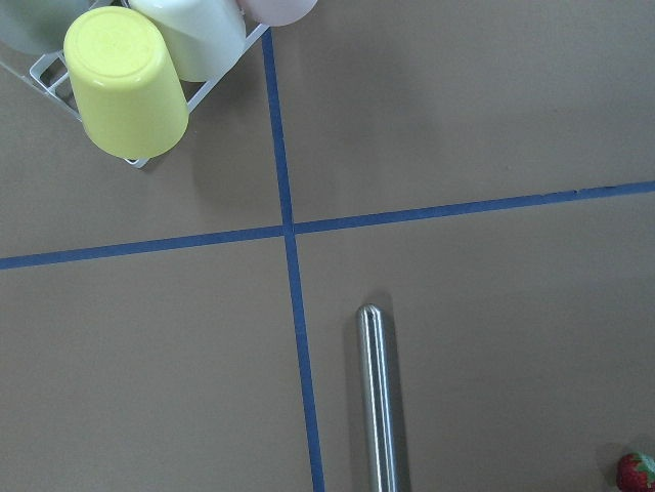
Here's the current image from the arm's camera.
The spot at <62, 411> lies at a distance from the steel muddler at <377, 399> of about 273 mm.
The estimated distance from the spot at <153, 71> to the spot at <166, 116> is 41 mm.
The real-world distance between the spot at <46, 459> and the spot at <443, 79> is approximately 489 mm.
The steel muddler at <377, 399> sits 402 mm from the camera.
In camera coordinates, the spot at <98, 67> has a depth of 275 mm.
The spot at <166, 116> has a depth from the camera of 323 mm.
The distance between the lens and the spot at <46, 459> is 410 mm.
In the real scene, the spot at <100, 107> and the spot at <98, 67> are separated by 27 mm, point to point.
